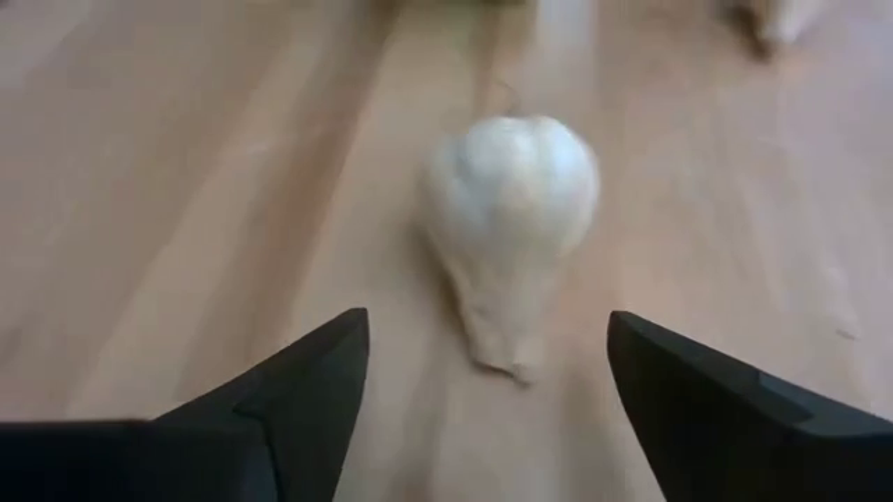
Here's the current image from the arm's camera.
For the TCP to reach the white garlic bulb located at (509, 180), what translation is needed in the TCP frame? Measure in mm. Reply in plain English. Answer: Measured from the fingertips in the gripper frame, the white garlic bulb located at (509, 180) lies 4 mm right, 34 mm up and 13 mm forward.
